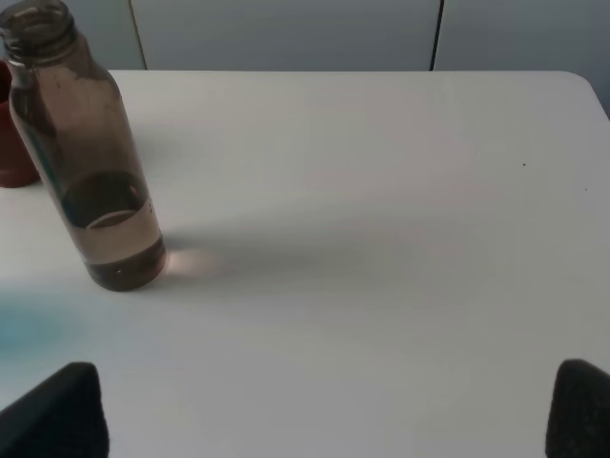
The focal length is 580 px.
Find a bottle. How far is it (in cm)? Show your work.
Location: (84, 153)
Edges: (35, 166), (128, 120)
Size in the image = √((128 - 35)² + (166 - 120)²) = 104 px
Physical size ≈ 6.3 cm
Distance from the camera = focal length · physical size / size in the image = 580 · 6.3 / 104 = 35.1 cm
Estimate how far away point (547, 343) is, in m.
0.422
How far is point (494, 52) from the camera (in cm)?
74.7
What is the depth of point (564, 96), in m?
0.616
